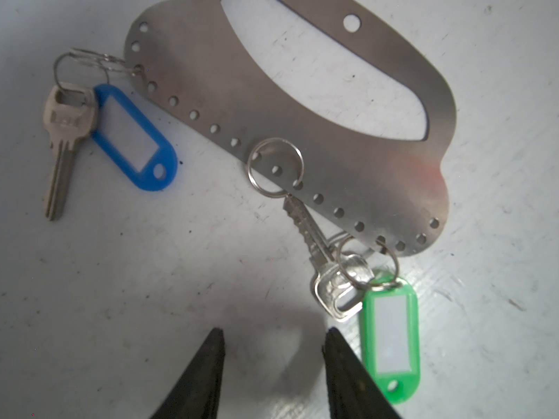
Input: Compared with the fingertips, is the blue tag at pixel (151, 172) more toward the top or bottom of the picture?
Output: Top
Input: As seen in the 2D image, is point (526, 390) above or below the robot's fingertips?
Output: Below
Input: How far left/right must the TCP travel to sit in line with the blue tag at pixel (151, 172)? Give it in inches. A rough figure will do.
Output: Left: 2 inches
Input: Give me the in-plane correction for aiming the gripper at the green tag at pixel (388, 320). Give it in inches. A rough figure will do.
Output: Right: 2 inches and up: 0 inches
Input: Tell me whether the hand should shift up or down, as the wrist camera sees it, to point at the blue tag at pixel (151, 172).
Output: Up
